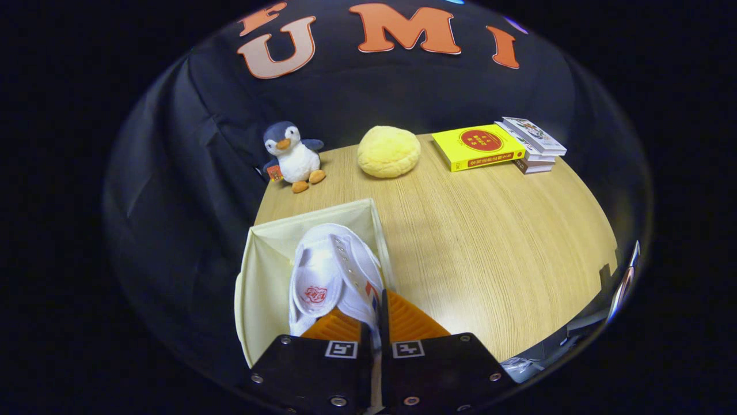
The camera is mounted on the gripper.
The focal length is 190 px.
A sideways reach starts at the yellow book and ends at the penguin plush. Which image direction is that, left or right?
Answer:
Left
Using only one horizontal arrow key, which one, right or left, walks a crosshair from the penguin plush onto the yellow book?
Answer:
Right
